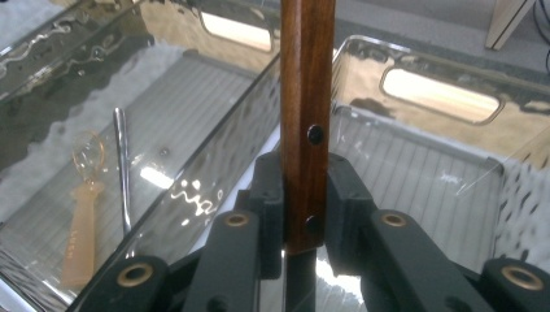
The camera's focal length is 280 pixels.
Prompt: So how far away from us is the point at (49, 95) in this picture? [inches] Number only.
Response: 8.6

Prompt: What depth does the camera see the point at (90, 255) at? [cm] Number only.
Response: 20.0

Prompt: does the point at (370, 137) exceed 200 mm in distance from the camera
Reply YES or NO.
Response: YES

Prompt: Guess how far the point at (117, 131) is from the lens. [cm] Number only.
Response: 26.8

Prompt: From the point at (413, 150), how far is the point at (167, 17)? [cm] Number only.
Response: 27.0

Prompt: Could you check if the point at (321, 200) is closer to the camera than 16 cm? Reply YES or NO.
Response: YES

